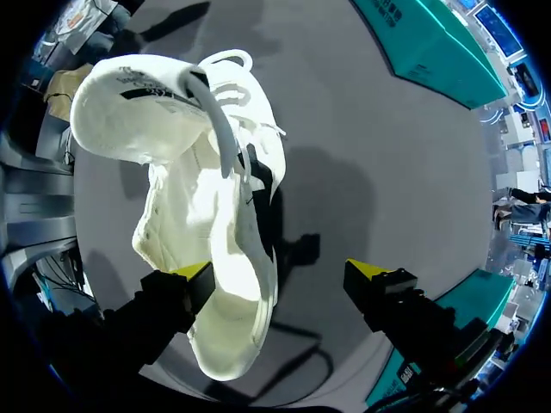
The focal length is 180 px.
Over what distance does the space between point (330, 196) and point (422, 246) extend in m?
0.18

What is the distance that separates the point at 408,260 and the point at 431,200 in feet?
0.32

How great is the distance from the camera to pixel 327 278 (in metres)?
0.20

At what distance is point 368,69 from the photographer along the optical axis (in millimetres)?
205

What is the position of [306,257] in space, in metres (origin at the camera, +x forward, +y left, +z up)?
(0.200, -0.031, -0.068)

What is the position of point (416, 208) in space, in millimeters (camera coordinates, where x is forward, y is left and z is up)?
(206, -195, -15)

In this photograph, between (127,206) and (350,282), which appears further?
(127,206)

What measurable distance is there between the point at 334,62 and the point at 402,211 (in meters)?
0.23

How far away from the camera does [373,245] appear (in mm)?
203

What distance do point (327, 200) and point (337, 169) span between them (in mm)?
37

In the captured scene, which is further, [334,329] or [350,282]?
[334,329]

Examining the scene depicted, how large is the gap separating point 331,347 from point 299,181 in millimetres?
252

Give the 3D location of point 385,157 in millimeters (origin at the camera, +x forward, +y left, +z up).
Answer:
(205, -138, 53)

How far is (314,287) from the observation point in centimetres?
20.0

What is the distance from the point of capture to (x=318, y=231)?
7.90 inches

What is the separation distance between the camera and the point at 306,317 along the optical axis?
19.9 centimetres

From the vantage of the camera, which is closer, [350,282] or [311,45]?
[350,282]

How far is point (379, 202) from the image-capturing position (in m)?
0.20

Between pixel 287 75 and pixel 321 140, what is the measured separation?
10.2 centimetres

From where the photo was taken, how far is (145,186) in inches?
7.55

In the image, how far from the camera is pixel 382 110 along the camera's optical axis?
205 millimetres
